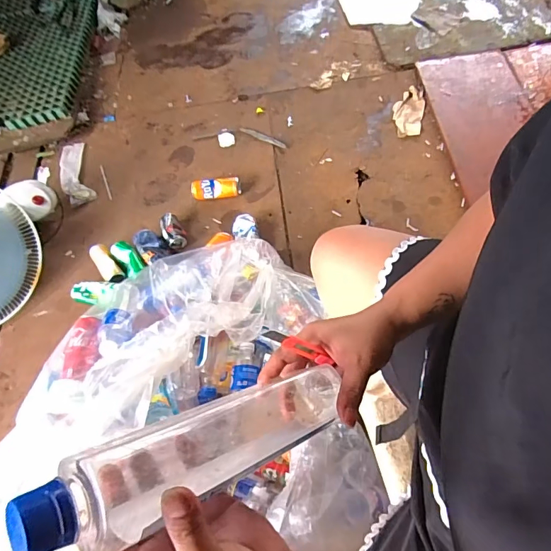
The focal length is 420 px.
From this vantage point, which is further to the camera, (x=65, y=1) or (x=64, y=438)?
(x=65, y=1)

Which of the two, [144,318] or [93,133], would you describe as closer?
[144,318]

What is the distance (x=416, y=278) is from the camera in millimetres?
382

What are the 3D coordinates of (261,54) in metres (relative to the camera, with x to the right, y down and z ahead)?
(-0.052, -0.851, 1.608)

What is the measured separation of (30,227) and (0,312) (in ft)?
0.818

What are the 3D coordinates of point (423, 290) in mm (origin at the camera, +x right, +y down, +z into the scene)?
(133, 14, 372)

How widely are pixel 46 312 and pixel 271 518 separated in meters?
0.878

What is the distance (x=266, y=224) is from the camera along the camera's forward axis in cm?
123.6

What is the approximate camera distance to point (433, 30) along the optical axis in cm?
152.4

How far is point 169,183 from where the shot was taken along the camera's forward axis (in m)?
1.364

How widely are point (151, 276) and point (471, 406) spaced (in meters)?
0.852

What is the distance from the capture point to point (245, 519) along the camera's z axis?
0.880 feet

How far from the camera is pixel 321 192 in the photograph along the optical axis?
1276mm

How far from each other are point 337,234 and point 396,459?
31.8 centimetres

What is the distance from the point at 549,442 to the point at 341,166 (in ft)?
3.867

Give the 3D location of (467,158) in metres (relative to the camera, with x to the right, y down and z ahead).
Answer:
(0.581, -0.352, 1.247)

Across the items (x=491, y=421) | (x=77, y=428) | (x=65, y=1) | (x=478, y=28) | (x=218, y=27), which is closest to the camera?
(x=491, y=421)

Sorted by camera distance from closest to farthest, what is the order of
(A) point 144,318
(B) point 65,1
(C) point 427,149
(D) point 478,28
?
1. (A) point 144,318
2. (C) point 427,149
3. (D) point 478,28
4. (B) point 65,1

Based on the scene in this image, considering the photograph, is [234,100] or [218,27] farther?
[218,27]

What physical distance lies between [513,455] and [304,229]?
1.001 metres

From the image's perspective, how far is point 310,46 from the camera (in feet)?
5.380

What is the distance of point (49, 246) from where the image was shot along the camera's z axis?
1.280m

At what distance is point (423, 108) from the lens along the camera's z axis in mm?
1356
